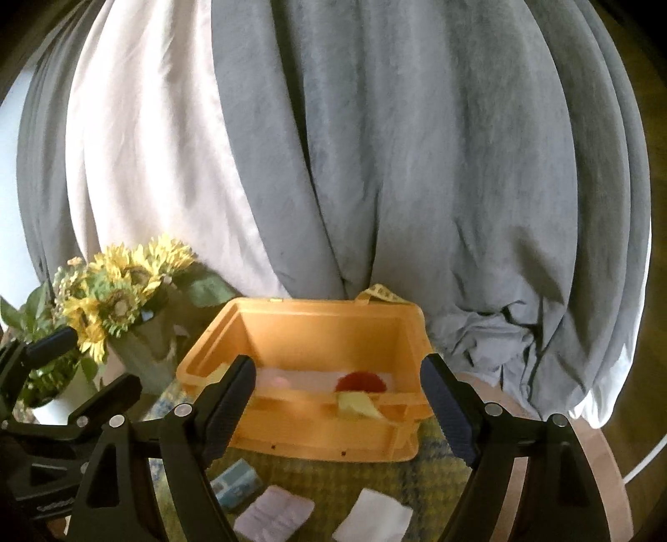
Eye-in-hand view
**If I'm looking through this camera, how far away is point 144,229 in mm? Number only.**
379

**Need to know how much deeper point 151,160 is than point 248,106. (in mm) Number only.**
46

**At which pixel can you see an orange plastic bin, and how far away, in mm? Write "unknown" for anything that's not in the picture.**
317,433, 266mm

